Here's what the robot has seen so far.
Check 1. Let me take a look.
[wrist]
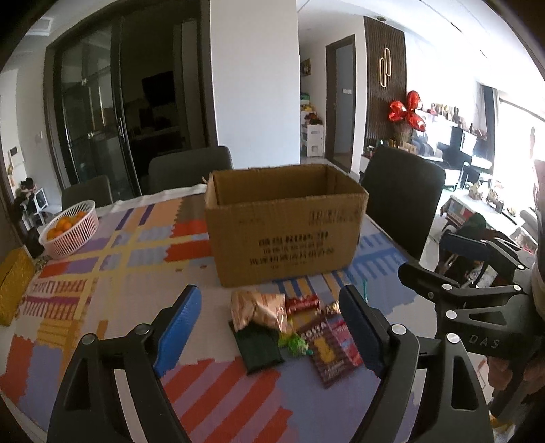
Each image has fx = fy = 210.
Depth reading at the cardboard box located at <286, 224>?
~280 mm

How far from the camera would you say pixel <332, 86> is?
~2812 mm

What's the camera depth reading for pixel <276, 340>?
~252 mm

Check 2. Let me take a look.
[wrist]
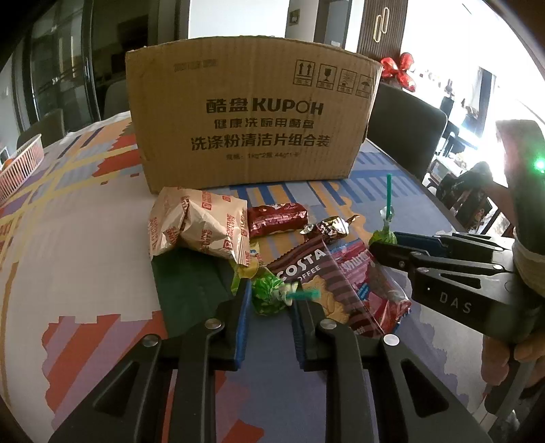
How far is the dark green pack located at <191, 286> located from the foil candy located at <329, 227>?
~114 mm

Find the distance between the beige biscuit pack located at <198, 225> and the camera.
~129 mm

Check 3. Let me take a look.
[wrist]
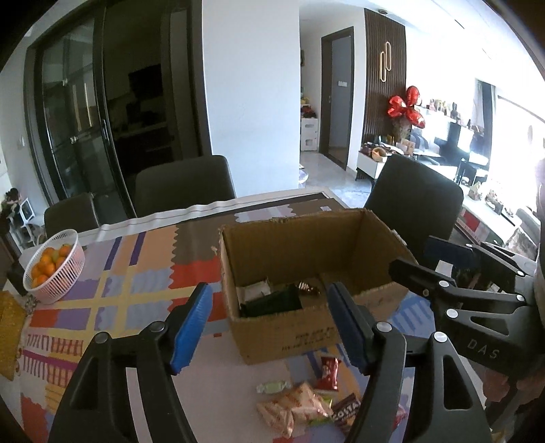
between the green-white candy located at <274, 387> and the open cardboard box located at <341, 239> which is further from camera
The open cardboard box

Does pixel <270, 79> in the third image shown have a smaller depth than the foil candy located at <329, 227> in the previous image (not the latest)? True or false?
False

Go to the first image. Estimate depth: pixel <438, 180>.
~550 mm

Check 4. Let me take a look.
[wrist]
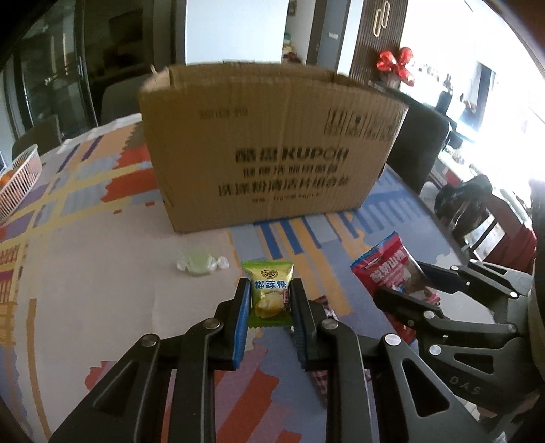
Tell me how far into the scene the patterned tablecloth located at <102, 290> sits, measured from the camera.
~159 mm

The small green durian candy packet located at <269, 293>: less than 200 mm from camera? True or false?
True

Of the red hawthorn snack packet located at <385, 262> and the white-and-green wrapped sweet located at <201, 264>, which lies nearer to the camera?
The red hawthorn snack packet

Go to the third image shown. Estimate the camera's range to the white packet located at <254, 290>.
~330 mm

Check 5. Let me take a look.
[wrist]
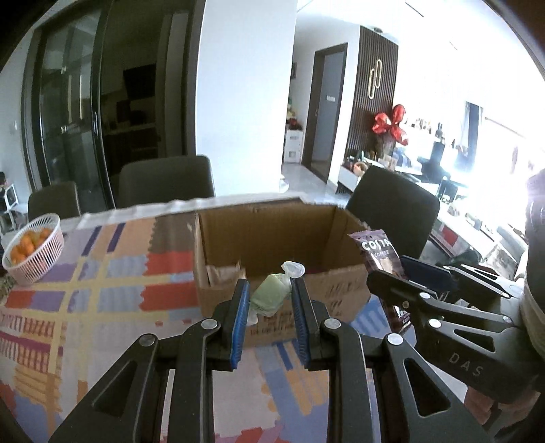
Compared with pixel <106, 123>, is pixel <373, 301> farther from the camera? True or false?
False

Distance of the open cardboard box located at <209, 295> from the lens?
~181 mm

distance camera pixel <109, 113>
~2229 mm

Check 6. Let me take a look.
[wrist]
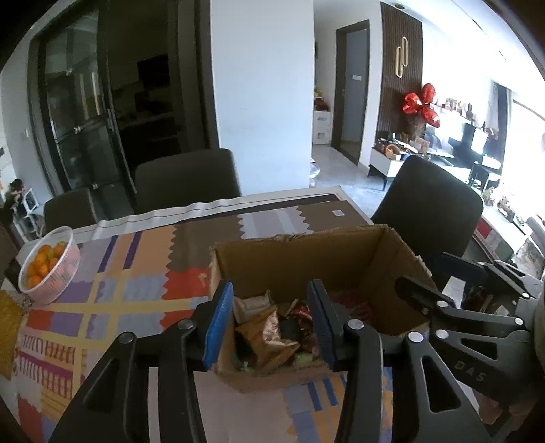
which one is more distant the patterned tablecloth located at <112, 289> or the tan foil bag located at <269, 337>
The patterned tablecloth

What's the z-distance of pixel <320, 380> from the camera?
~235 mm

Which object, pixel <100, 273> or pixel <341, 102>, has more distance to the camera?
Pixel <341, 102>

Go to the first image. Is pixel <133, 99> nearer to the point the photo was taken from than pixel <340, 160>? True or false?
True

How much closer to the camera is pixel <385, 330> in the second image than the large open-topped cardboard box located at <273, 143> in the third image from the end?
38 mm

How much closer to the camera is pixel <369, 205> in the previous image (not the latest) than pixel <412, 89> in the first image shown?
1039 mm

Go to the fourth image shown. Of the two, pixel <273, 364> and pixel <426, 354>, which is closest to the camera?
Pixel <426, 354>

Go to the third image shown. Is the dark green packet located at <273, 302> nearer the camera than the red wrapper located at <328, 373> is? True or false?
False

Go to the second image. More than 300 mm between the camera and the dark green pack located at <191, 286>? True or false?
False

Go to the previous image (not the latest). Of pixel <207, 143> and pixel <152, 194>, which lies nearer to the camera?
Pixel <152, 194>

